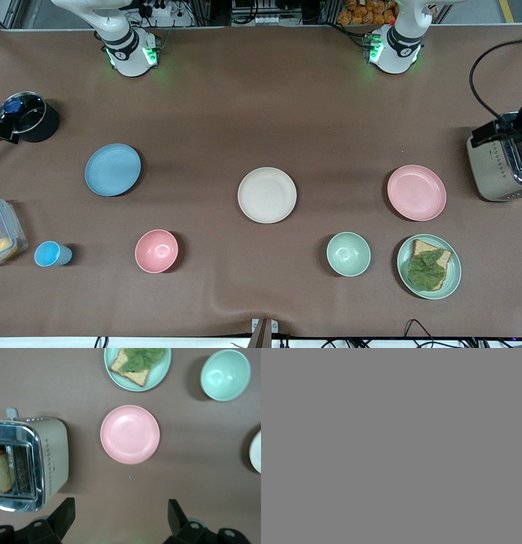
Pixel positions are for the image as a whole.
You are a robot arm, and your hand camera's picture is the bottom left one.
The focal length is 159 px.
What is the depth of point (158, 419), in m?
0.533
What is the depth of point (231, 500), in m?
0.597
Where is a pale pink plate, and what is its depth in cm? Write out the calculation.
Location: (130, 434)
Edge pixels: (103, 421), (157, 448)
Apparent span = √((157 − 103)² + (448 − 421)²) = 60 px
Physical span ≈ 20.4 cm
Depth = focal length × physical span ÷ apparent span = 159 × 20.4 ÷ 60 = 54.1 cm
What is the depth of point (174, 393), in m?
0.511
